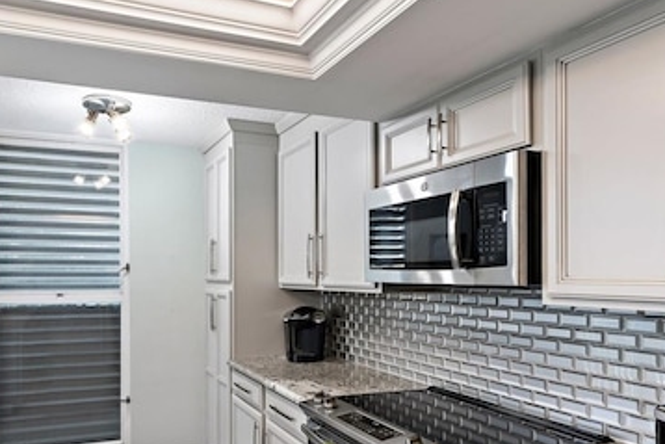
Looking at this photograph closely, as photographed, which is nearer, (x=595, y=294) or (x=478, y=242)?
(x=595, y=294)

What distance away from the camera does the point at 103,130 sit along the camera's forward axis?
354 cm

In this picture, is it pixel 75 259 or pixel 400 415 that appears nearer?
pixel 400 415

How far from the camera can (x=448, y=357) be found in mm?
2461

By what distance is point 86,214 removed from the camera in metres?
3.66

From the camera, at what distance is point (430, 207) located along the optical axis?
211 centimetres

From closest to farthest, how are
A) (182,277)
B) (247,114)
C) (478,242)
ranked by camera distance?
1. (478,242)
2. (247,114)
3. (182,277)

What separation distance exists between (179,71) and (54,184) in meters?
2.27

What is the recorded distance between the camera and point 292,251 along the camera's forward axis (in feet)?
10.7

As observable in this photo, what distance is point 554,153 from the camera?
68.3 inches

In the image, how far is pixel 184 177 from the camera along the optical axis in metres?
3.92

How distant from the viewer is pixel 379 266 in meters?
2.39

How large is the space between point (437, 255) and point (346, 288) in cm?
76

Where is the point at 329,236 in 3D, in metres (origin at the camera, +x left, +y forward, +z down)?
(0.03, 2.88, 0.09)

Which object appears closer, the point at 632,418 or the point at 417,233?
the point at 632,418

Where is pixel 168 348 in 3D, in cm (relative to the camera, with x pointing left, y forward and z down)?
(124, 376, 95)

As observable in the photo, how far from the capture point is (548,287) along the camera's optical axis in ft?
5.63

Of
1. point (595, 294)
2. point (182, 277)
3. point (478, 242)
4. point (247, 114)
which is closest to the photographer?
point (595, 294)

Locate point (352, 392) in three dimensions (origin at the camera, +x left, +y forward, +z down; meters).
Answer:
(-0.08, 2.39, 0.78)

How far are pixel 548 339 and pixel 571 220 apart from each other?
22.1 inches

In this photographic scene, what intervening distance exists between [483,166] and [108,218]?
2843 millimetres

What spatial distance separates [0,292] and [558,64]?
3.46m

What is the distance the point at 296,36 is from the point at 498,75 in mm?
692
